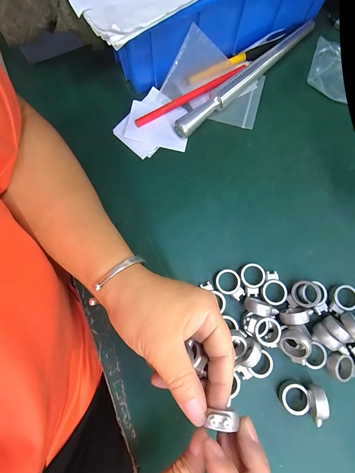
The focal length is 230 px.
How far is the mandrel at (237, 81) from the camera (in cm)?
28.9
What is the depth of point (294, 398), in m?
0.215
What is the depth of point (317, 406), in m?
0.209
